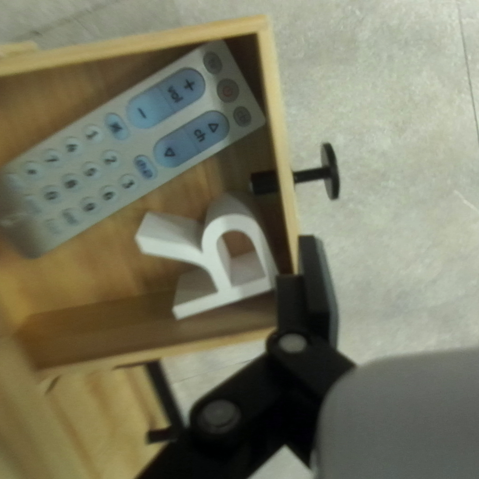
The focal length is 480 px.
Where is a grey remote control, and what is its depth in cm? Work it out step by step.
Location: (118, 147)
Opposite edges: (91, 111), (142, 196)
Span in pixels = √((142 - 91)² + (196 - 111)²) = 99 px
Real span ≈ 4.7 cm
Depth = focal length · real span / span in pixels = 480 · 4.7 / 99 = 22.8 cm
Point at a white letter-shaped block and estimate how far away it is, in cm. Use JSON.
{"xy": [216, 257], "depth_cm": 25.0}
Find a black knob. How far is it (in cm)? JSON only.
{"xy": [331, 172], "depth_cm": 24.9}
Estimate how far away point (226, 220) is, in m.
0.24
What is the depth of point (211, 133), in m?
0.24
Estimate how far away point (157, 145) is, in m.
0.24
